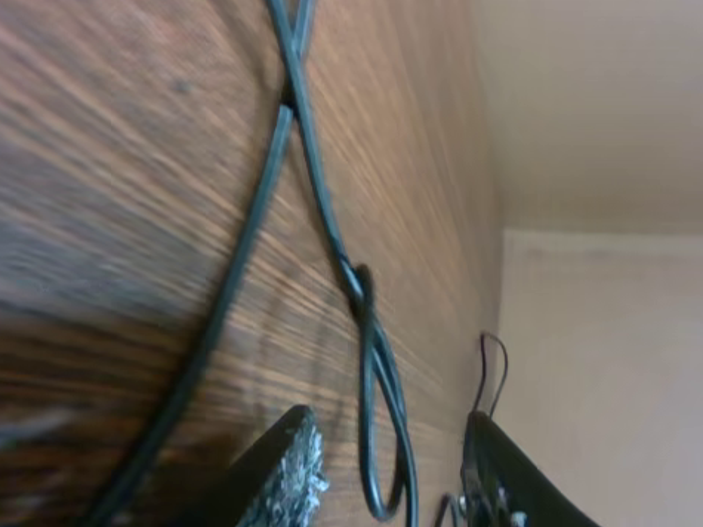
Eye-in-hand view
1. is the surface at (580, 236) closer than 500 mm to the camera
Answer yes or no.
no
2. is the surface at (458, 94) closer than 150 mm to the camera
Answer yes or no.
no
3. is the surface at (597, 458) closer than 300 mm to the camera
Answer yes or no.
no
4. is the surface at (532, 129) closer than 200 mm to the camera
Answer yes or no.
no
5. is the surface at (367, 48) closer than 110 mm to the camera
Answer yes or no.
no
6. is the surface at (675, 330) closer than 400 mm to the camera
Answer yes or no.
no
